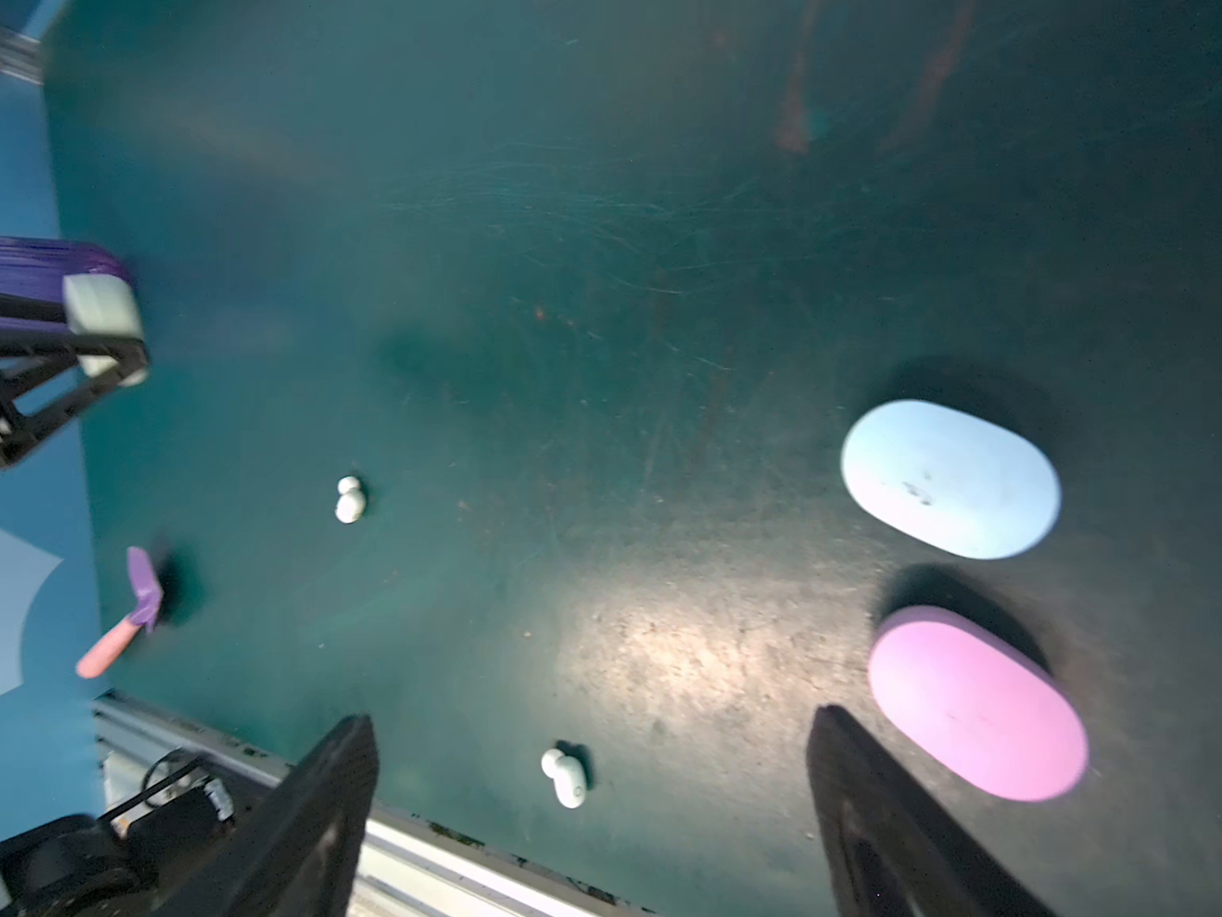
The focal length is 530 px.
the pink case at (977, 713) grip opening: 0.042 m
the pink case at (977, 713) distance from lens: 0.168 m
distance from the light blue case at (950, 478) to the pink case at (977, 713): 0.070 m
